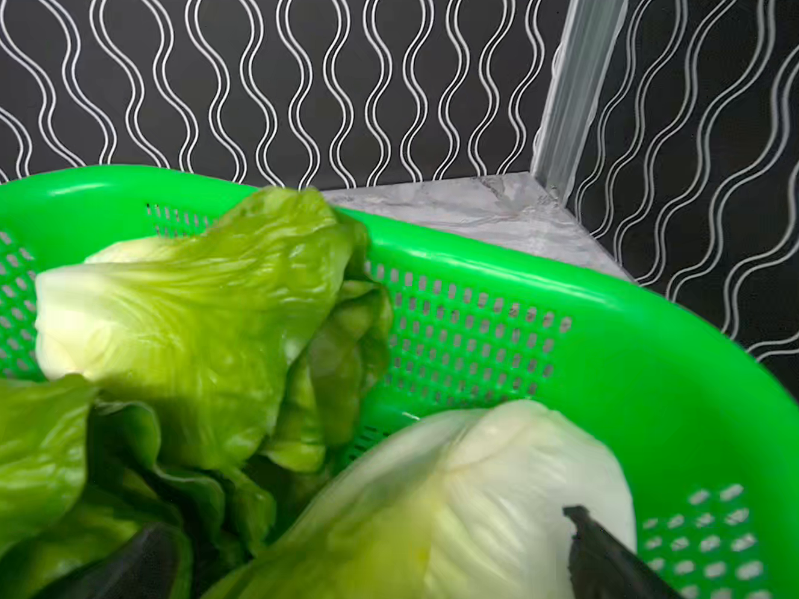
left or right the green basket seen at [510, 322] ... Right
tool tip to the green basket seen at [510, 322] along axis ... 11.6 centimetres
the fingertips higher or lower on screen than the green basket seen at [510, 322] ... Lower
